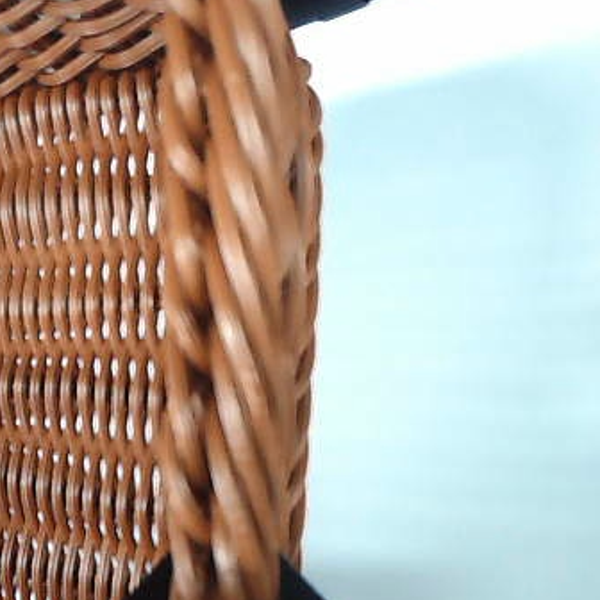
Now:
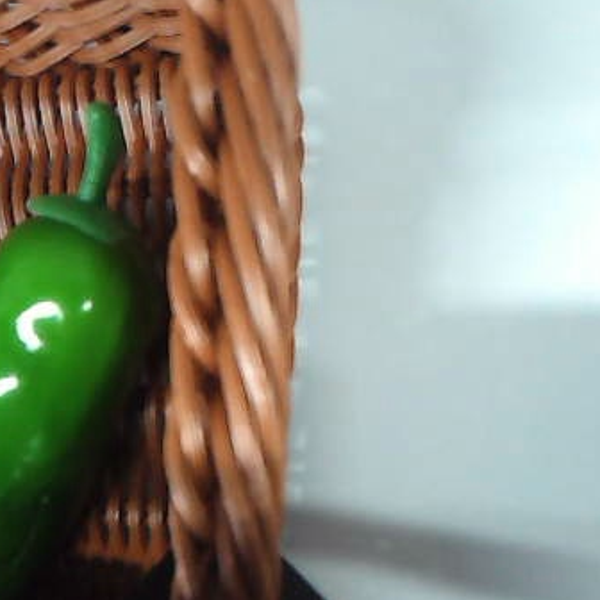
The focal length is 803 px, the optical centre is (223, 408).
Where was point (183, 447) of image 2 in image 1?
moved
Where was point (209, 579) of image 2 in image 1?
moved
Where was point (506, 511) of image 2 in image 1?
out of view
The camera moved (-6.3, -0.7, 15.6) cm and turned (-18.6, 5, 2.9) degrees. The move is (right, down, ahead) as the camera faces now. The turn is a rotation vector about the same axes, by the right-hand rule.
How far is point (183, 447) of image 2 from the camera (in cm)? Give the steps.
Match in image 1: it moved, so can't triangulate
Depth ≈ 9.7 cm
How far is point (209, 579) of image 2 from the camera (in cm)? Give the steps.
Match in image 1: it moved, so can't triangulate
Depth ≈ 9.8 cm
